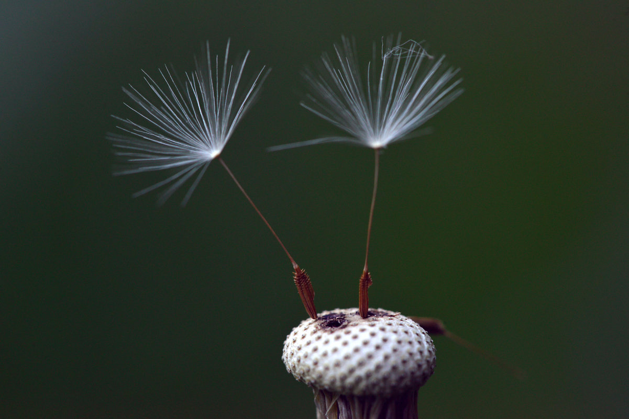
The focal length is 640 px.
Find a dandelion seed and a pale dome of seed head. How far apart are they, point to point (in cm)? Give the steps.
Dandelion seed: at (378, 105), depth ≈ 4.4 cm
Pale dome of seed head: at (360, 352), depth ≈ 3.5 cm
Difference across the image ≈ 1.5 cm
Depth difference = 4.4 − 3.5 = 0.9 cm
Total distance = √(difference across the image² + depth difference²) = √(1.5² + 0.9²) = 1.7 cm
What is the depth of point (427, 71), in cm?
4.3
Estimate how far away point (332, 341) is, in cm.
3.6
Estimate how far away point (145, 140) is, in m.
0.044
